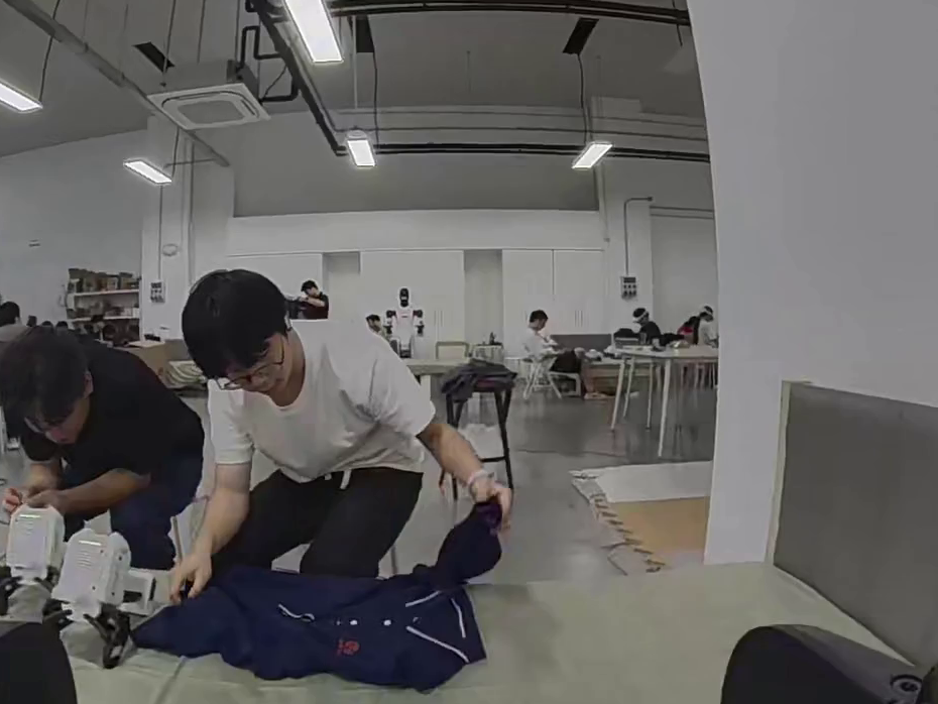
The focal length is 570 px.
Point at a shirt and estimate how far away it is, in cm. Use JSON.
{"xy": [360, 409], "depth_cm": 122.4}
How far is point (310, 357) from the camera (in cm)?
119.8
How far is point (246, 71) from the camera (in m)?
5.15
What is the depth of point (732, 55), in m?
1.19
